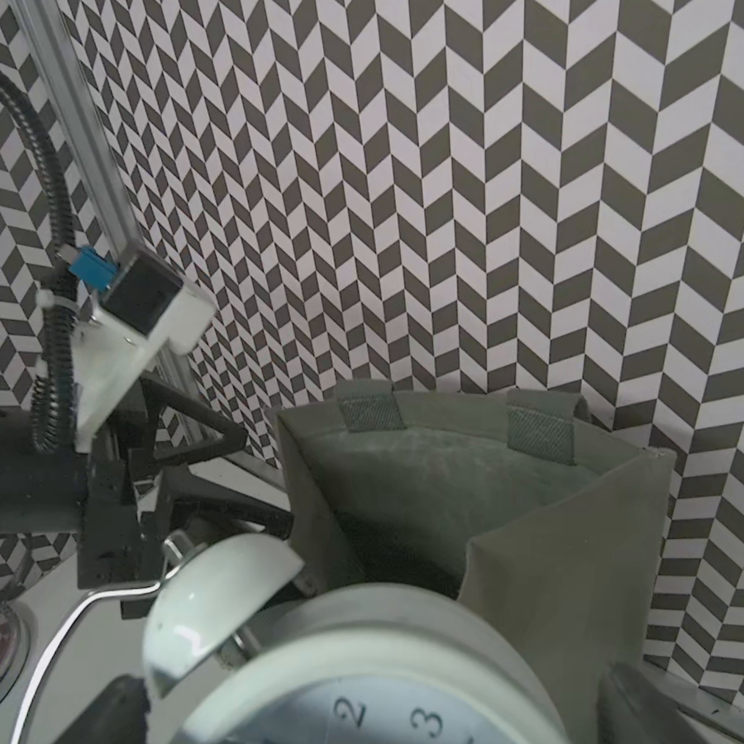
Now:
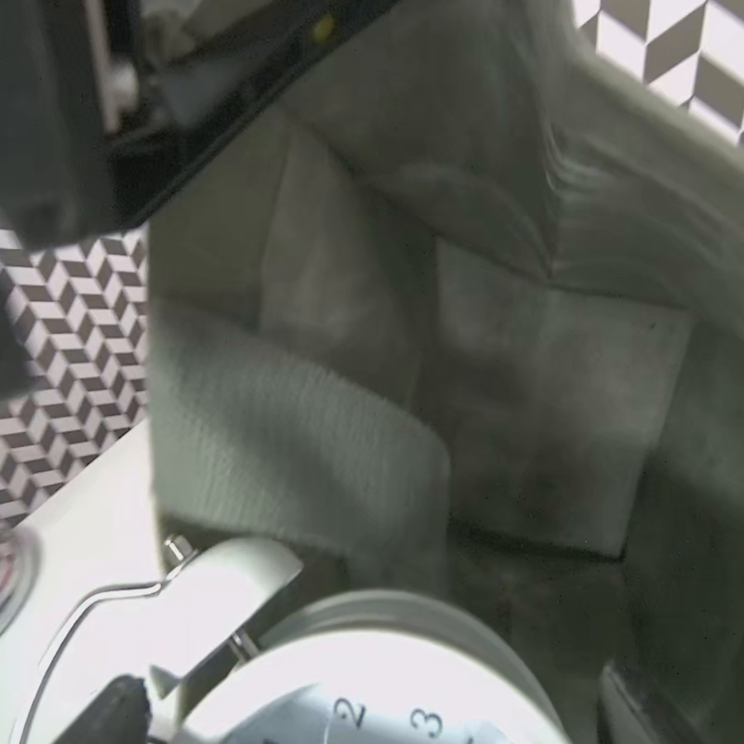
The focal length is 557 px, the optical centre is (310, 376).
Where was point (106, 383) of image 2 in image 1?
hidden
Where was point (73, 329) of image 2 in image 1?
hidden
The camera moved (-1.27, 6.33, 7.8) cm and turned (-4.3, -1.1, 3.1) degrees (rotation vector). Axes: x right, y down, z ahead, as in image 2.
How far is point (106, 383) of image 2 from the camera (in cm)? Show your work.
In image 1: hidden, so can't triangulate
Depth by eye ≈ 67.0 cm
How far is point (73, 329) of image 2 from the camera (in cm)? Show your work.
In image 1: hidden, so can't triangulate
Depth by eye ≈ 62.6 cm
